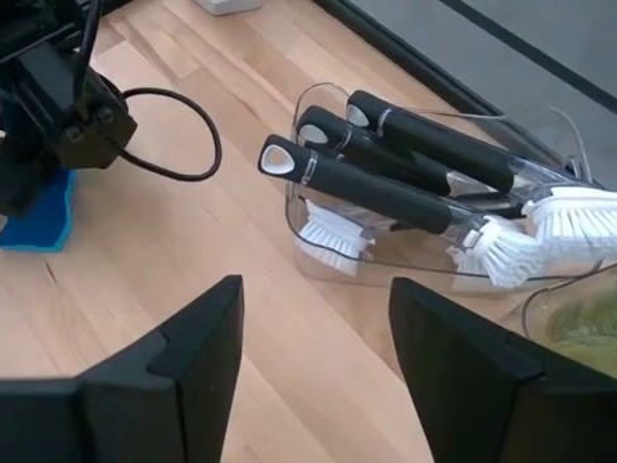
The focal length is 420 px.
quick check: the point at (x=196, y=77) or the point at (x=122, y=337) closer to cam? The point at (x=122, y=337)
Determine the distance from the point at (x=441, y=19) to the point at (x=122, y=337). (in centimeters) Approximately 189.6 centimeters
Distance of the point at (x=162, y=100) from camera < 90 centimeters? Yes
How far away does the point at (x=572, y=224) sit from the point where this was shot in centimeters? Approximately 31.6 centimeters
